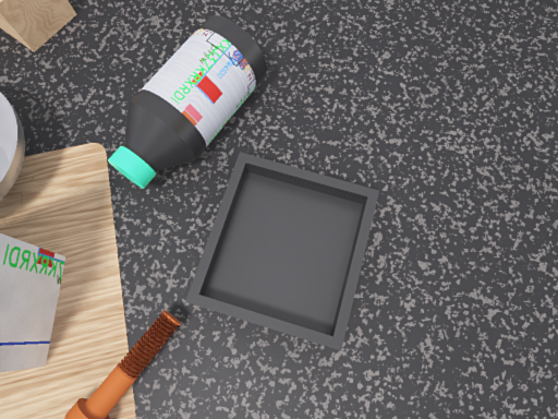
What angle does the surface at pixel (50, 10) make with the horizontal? 90 degrees
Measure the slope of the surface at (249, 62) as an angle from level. 56 degrees
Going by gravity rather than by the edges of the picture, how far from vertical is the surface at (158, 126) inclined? 53 degrees
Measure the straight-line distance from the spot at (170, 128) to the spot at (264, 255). 10.9 centimeters
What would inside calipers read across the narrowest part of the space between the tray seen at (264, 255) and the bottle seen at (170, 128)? 2.2 centimeters
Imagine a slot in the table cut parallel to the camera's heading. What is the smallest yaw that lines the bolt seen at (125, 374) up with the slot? 38 degrees
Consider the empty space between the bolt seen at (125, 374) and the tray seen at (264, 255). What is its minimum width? 1.3 centimeters
